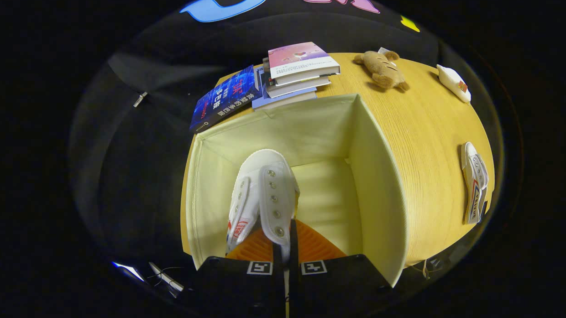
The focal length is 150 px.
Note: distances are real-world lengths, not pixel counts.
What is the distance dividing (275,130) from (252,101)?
0.222 meters

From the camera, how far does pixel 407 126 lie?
0.814ft

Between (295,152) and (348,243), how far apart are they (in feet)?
0.657

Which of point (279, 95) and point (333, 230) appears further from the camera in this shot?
point (279, 95)

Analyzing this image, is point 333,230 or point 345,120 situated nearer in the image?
point 345,120

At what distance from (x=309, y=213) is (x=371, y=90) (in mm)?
382

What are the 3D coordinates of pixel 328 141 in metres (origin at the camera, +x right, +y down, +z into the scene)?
(0.066, -0.029, 0.209)

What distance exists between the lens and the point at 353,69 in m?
0.360

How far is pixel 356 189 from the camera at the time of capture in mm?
224

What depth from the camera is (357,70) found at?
1.164 ft

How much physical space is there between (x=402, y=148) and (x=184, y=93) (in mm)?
963

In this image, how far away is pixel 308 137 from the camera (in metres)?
0.199

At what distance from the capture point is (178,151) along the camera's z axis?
26.72 inches

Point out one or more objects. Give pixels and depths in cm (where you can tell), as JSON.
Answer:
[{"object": "cream fabric storage box", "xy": [379, 175]}, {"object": "brown plush toy", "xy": [382, 70], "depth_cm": 26.0}, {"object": "small white packet", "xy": [454, 82]}, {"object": "blue book", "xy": [226, 98], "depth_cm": 36.0}, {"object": "table", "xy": [424, 130]}, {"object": "white canvas shoe", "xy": [264, 194]}]

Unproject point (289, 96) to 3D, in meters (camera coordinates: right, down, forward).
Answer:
(0.014, -0.166, 0.321)

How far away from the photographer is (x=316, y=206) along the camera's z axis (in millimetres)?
242

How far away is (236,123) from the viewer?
0.165 meters

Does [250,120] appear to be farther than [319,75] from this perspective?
No
